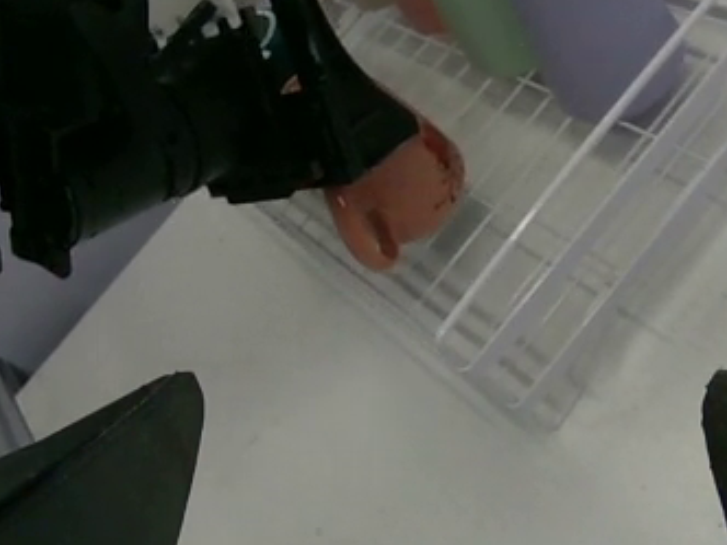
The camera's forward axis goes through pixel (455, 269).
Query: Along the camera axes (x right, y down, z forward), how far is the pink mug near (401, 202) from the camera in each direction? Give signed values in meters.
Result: (-0.031, -0.039, 0.497)
